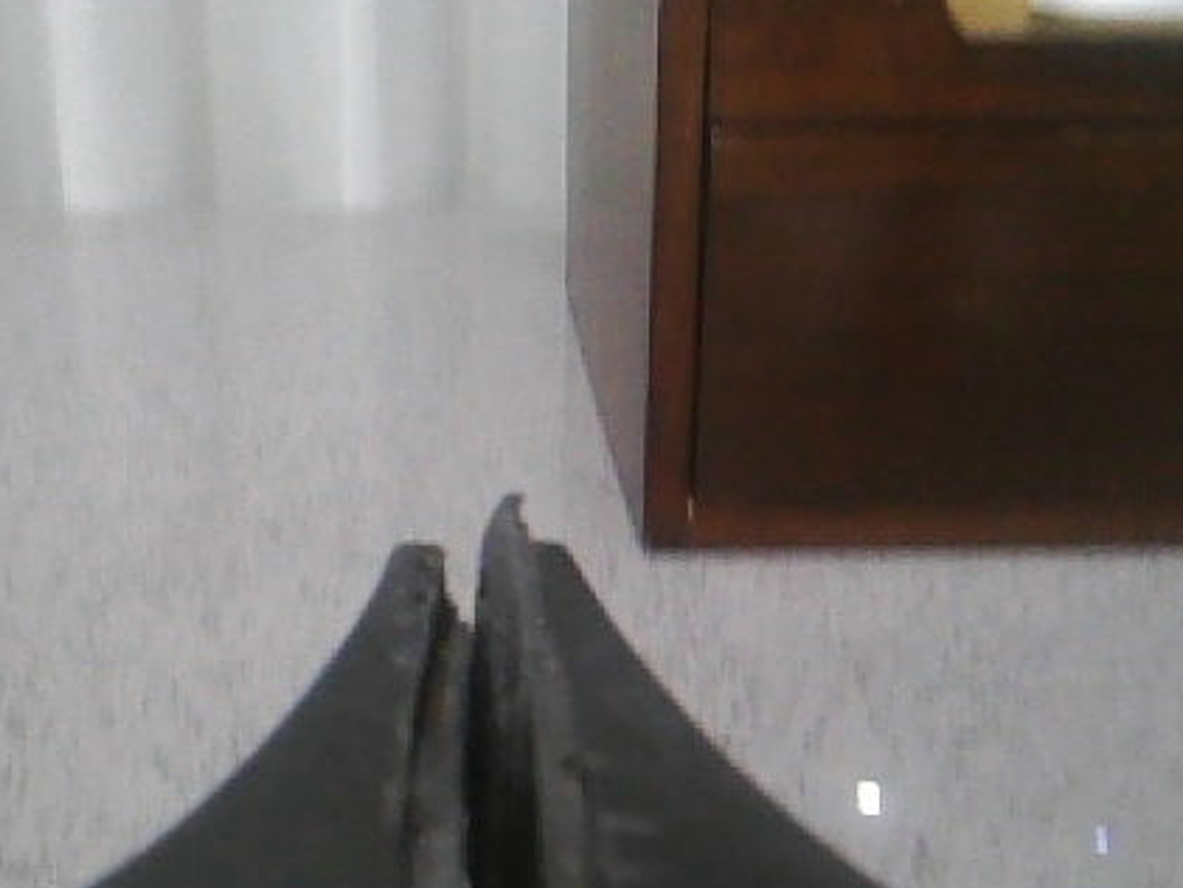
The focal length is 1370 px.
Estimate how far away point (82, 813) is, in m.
0.278
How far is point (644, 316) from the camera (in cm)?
36.8
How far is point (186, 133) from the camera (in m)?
0.789
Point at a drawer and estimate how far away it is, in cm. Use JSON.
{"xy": [1024, 333], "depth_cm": 36.3}
